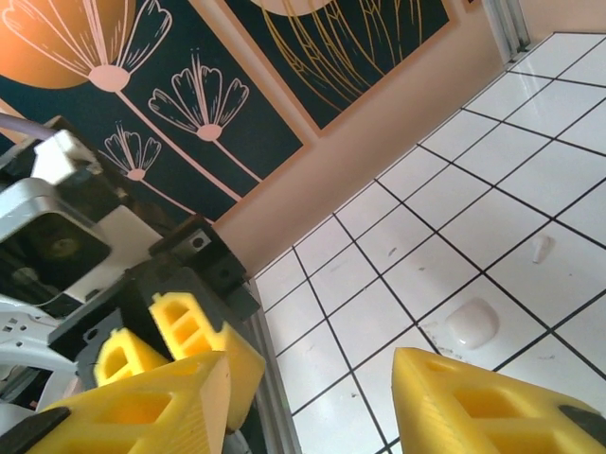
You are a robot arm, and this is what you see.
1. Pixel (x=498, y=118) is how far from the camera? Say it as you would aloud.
twenty-four inches
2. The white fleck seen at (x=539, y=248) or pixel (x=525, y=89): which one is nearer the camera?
the white fleck seen at (x=539, y=248)
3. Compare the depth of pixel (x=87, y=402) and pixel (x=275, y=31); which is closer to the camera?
pixel (x=87, y=402)
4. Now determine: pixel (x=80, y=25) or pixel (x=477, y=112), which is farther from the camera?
pixel (x=477, y=112)
